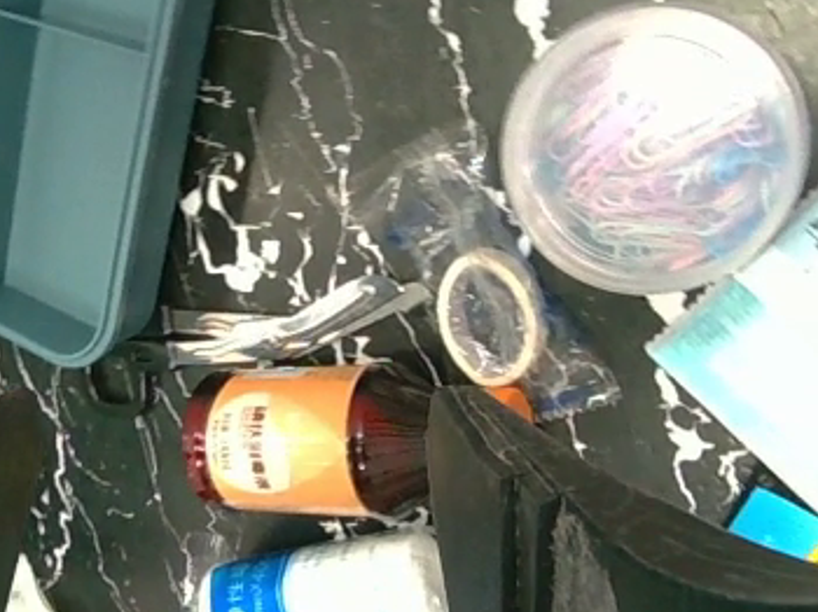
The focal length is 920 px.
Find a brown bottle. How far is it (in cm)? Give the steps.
Position in the image: (319, 437)
Endpoints: (306, 367), (306, 512)
Size in pixels = 512 - 367 = 145 px
True size ≈ 4.1 cm
Depth = focal length × true size / size in pixels = 920 × 4.1 / 145 = 26.0 cm
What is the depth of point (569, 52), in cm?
19.0
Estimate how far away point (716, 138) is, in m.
0.191
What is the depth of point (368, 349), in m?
0.290
